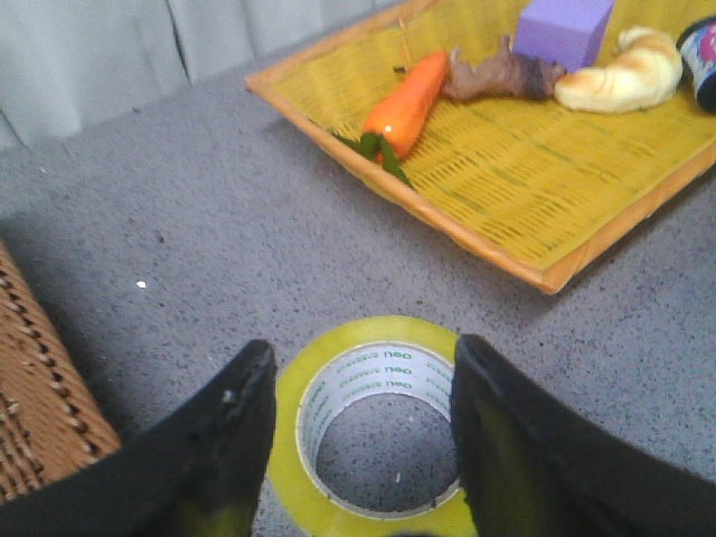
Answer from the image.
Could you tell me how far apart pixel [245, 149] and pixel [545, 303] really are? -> 270 millimetres
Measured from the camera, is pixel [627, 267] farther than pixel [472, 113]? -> no
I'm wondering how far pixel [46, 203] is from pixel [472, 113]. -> 349 millimetres
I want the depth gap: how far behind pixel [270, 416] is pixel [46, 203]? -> 332 millimetres
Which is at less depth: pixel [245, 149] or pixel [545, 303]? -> pixel [545, 303]
